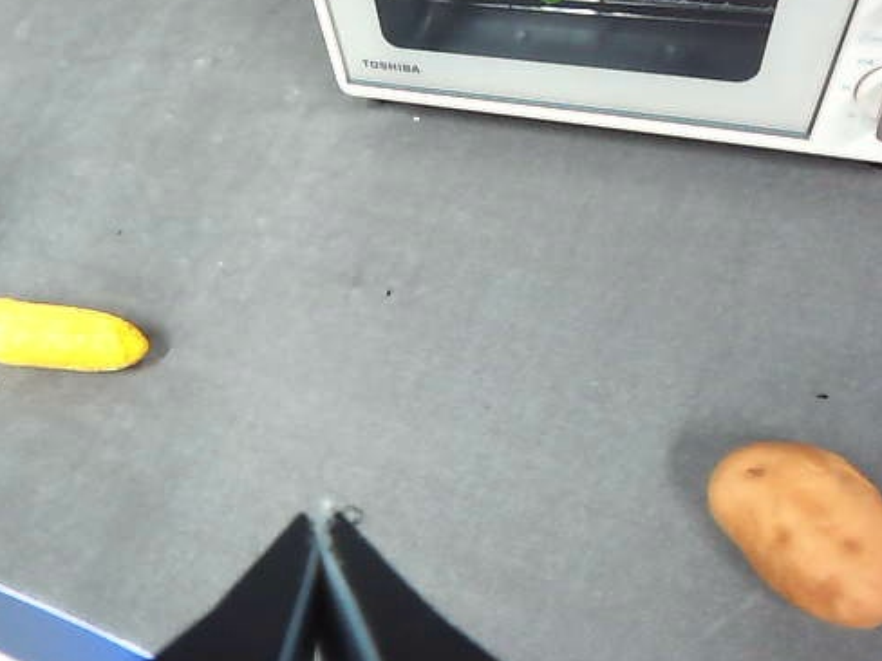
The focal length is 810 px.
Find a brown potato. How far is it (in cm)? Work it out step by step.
Location: (801, 530)
Edges: (797, 443), (797, 607)
Apparent span = 607 - 443 = 164 px
Physical span ≈ 7.4 cm
Distance = focal length × physical span / apparent span = 810 × 7.4 / 164 = 36.5 cm
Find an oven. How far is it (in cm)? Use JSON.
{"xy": [599, 26], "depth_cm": 46.6}
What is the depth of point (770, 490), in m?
0.369
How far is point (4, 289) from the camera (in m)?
0.605
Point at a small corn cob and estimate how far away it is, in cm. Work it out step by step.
Location: (53, 335)
Edges: (51, 369), (59, 304)
Apparent span = √((59 - 51)² + (369 - 304)²) = 65 px
Physical span ≈ 4.3 cm
Distance = focal length × physical span / apparent span = 810 × 4.3 / 65 = 53.6 cm
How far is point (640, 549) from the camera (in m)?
0.419
